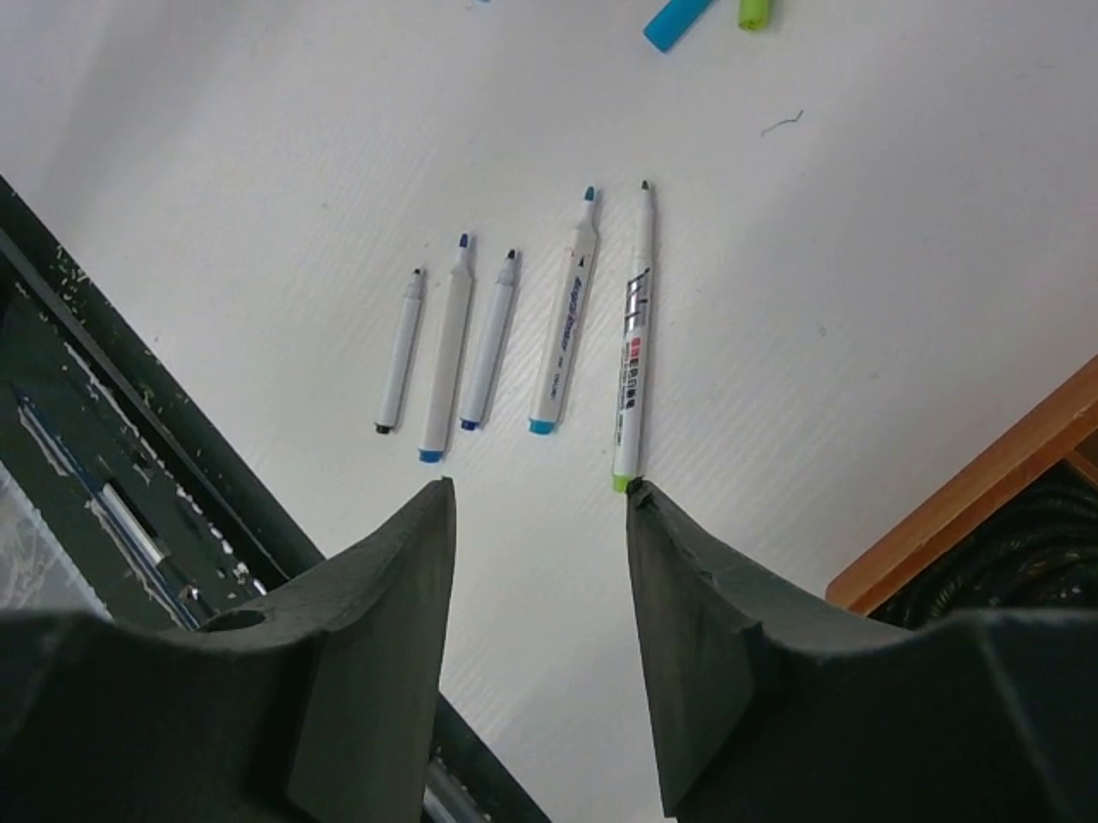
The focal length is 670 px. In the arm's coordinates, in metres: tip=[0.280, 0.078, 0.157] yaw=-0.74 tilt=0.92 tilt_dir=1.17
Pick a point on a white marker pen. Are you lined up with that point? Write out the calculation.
White marker pen: at (414, 295)
Spot straight below the gripper: (682, 441)
Error right in the picture: about -0.132 m
Error up in the picture: about 0.068 m
Picture right, in the arm's axes = (cos(yaw), sin(yaw)) = (cos(-0.74), sin(-0.74)) = (0.738, -0.674)
Picture up, in the arm's axes = (-sin(yaw), cos(yaw)) = (0.674, 0.738)
Move = error right * picture right + error up * picture up = -0.132 * (0.738, -0.674) + 0.068 * (0.674, 0.738) = (-0.052, 0.139) m
Goal = tip + move = (0.280, 0.078) + (-0.052, 0.139) = (0.228, 0.217) m
Length of the move = sqrt((-0.052)^2 + 0.139^2) = 0.148 m
Lined up (within 0.02 m)? 0.148 >= 0.02, so no
